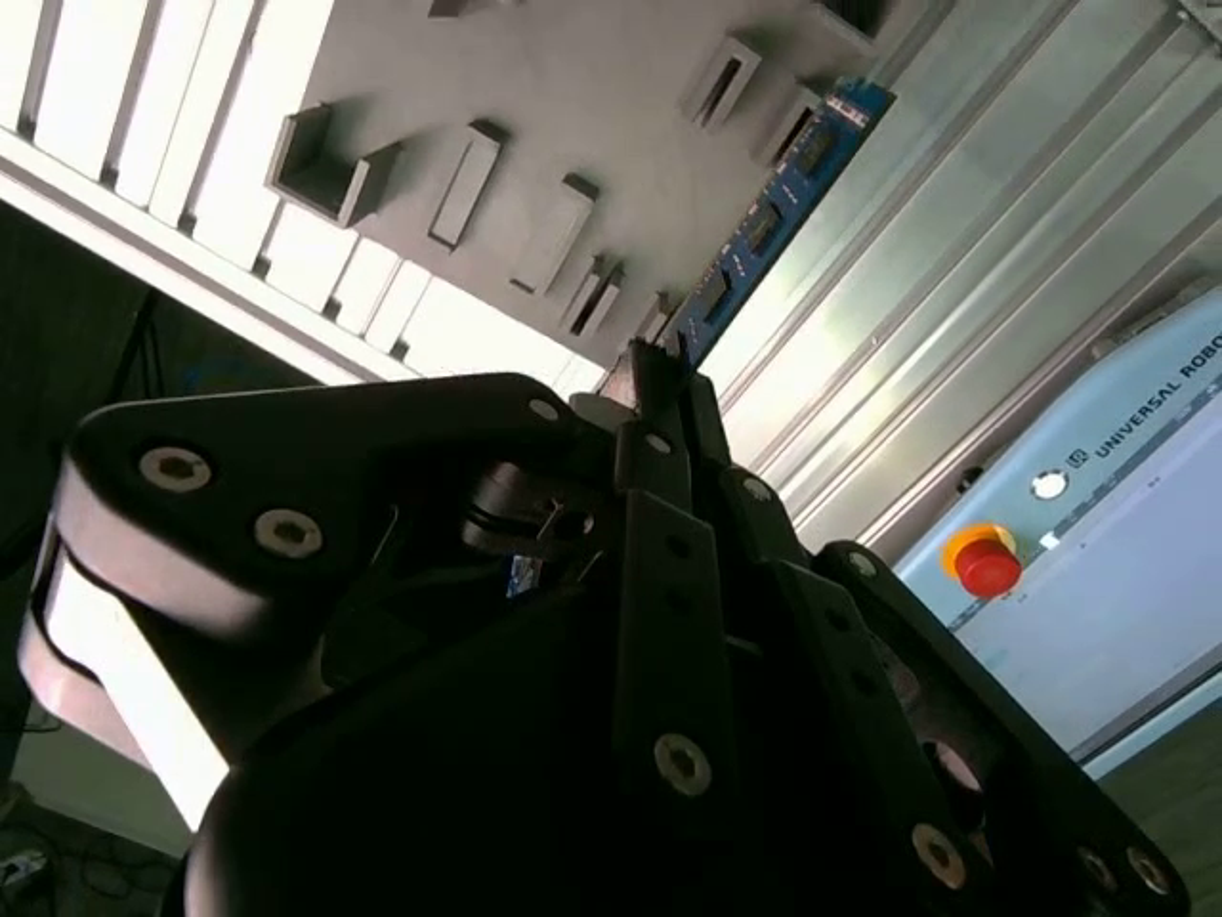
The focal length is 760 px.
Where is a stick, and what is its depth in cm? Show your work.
Location: (776, 201)
Edge pixels: (685, 339), (870, 82)
Apparent span = sqrt((870 - 685)**2 + (339 - 82)**2) = 317 px
True span ~ 6.2 cm
Distance from the camera = focal length * true span / apparent span = 760 * 6.2 / 317 = 14.9 cm
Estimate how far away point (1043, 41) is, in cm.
30.7
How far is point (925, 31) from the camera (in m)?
0.309
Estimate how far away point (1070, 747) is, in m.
0.475
